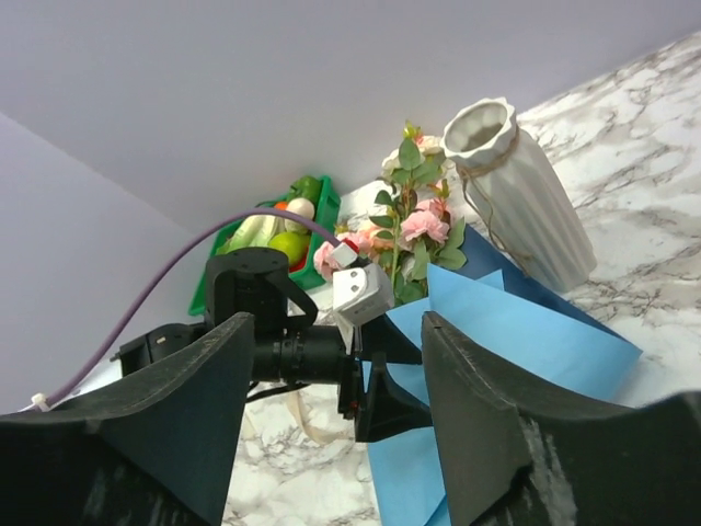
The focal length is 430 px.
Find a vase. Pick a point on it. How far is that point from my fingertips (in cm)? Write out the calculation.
Where the fingertips would meet: at (335, 322), depth ≈ 14.9 cm
Vase: at (512, 186), depth ≈ 38.5 cm
Forward = object depth − fingertip depth = 38.5 − 14.9 = 23.6 cm
Right of the fingertips ≈ 14.8 cm
Down from the fingertips ≈ -9.0 cm
Total distance = √(forward² + right² + down²) = √(23.6² + 14.8² + (-9.0)²) = 29.3 cm
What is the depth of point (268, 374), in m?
0.39
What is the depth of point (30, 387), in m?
0.75
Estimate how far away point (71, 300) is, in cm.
83.8
